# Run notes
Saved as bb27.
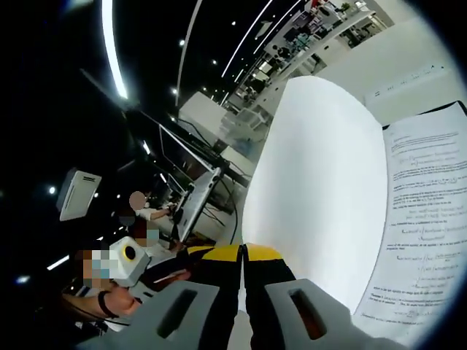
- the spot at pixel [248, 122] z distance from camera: 11 ft
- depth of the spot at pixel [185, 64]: 9 ft
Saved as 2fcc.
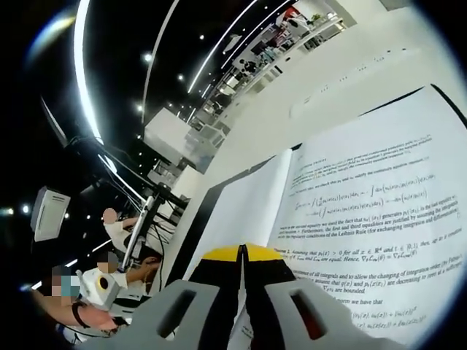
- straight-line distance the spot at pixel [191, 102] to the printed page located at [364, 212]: 18 ft
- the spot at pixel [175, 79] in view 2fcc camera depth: 12 ft
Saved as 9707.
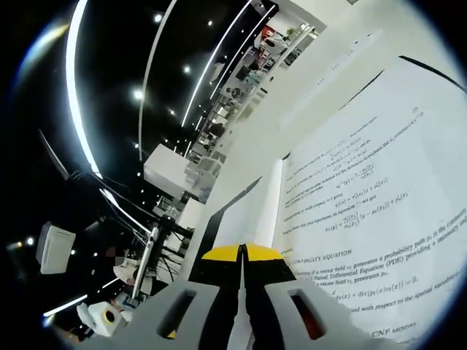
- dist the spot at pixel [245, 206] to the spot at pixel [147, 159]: 16 ft
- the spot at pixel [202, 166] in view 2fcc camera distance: 13 ft
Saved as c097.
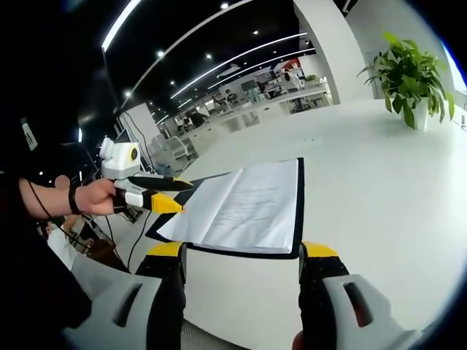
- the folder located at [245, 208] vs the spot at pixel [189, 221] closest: the folder located at [245, 208]
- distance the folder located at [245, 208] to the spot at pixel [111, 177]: 1 ft
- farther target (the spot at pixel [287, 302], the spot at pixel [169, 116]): the spot at pixel [169, 116]
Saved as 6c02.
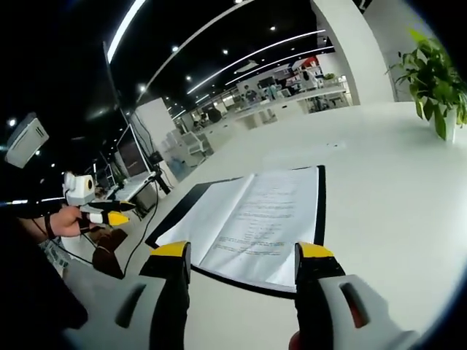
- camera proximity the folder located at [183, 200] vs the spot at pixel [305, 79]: the folder located at [183, 200]
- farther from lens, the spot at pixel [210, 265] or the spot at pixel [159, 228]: the spot at pixel [159, 228]
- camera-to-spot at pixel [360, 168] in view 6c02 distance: 1 ft
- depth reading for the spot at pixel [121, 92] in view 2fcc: 7 ft
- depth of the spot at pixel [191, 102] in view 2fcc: 15 ft
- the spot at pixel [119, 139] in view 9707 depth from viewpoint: 9 ft
